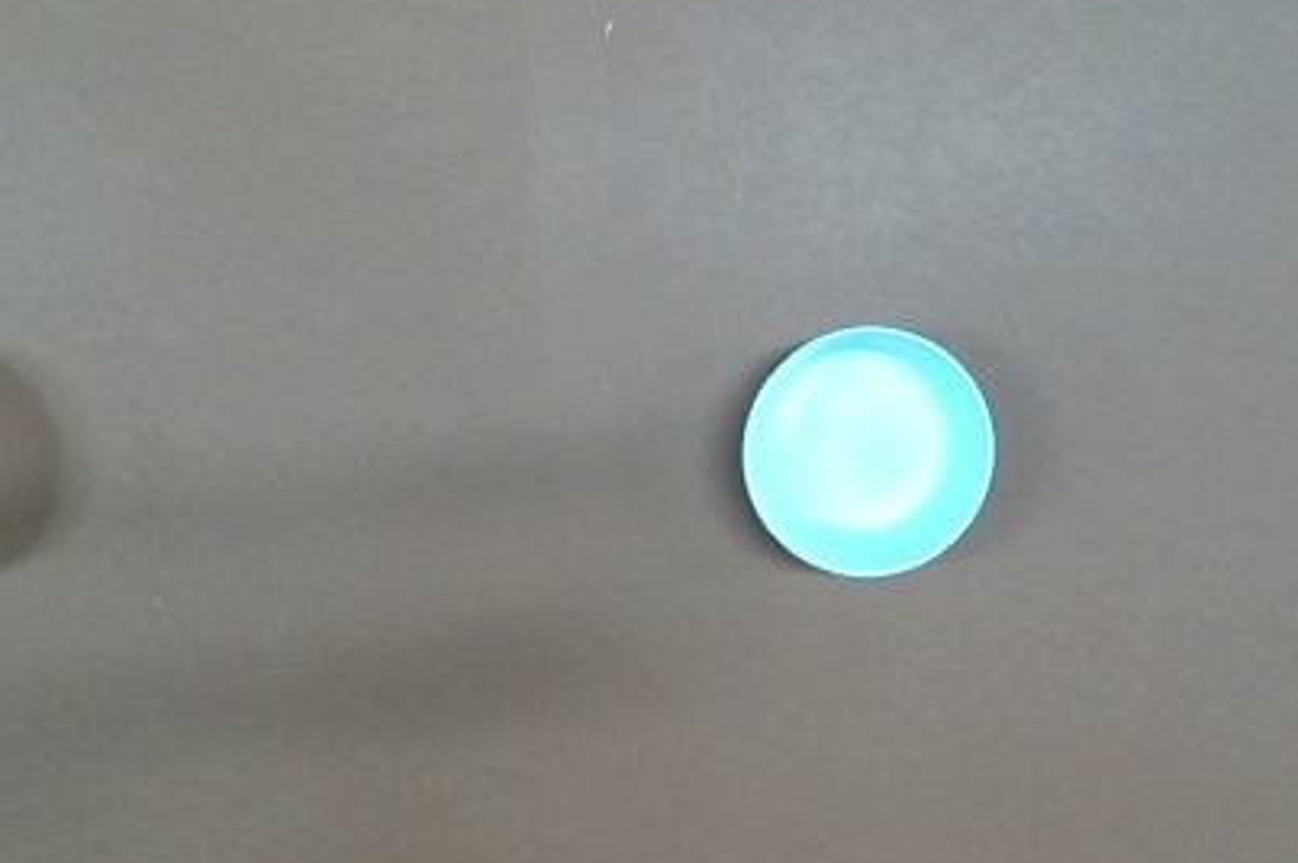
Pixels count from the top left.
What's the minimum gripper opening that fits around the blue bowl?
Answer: The physical width of the blue bowl comes out to 12.0 centimeters.
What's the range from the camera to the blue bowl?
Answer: The distance from the camera to the blue bowl is 61.8 centimeters.
